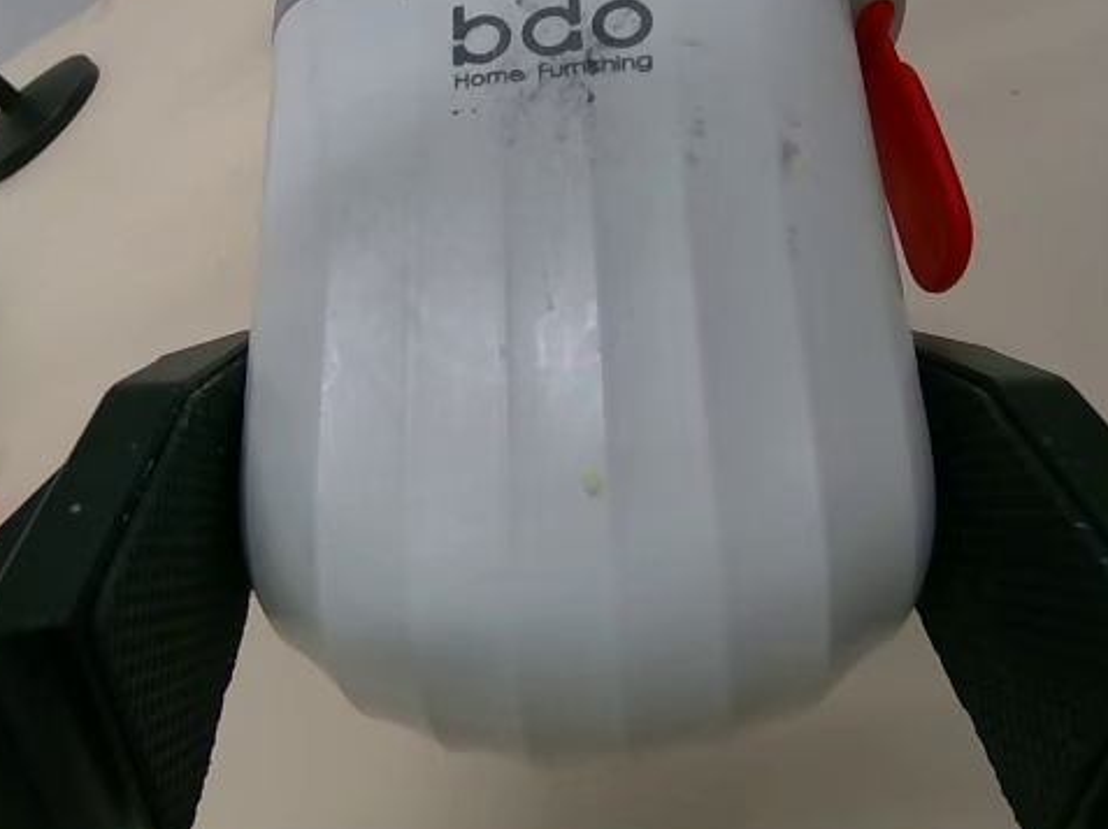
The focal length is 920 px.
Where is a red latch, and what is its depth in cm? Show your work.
Position in the image: (921, 184)
Edge pixels: (864, 13), (954, 284)
Size in the image = √((954 - 864)² + (284 - 13)²) = 286 px
True size ≈ 3.0 cm
Distance = focal length · true size / size in the image = 920 · 3.0 / 286 = 9.7 cm
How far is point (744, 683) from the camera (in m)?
0.067
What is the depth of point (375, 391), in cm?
7.5
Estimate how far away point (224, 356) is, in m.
0.089
